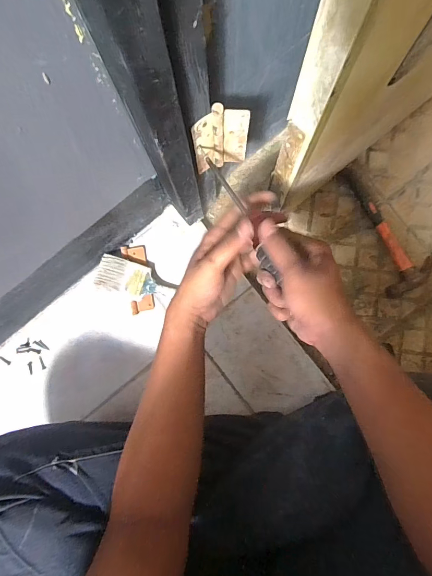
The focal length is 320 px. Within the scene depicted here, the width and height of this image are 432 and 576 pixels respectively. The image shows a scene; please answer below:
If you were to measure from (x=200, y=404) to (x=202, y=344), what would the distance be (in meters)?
0.074

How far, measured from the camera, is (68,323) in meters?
0.591

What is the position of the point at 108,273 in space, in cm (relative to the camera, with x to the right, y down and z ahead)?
(-18.7, -2.5, 56.4)

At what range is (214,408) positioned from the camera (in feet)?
1.864

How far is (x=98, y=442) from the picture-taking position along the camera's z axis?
1.330 ft

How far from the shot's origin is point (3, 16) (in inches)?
7.51

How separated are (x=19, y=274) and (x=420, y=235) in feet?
2.273

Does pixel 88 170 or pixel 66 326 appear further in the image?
pixel 66 326

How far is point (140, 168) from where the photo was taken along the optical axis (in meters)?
0.428

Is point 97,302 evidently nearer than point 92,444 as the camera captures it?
No

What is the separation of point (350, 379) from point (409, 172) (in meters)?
0.497

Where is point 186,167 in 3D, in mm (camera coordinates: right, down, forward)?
(-36, -144, 388)

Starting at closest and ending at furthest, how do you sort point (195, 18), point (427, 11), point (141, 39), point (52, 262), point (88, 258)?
1. point (141, 39)
2. point (195, 18)
3. point (427, 11)
4. point (52, 262)
5. point (88, 258)

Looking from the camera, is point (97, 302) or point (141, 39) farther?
point (97, 302)

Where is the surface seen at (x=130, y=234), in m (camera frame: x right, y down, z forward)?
(-0.153, -0.096, 0.578)

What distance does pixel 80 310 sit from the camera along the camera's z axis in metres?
0.591

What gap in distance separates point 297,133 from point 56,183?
266 millimetres

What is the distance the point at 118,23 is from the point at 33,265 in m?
0.363

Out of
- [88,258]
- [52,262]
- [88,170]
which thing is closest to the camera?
[88,170]

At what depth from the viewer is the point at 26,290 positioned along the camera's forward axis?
19.81 inches

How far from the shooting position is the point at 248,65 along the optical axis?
37.9cm

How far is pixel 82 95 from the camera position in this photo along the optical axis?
0.275 metres

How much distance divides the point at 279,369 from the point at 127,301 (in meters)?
0.295
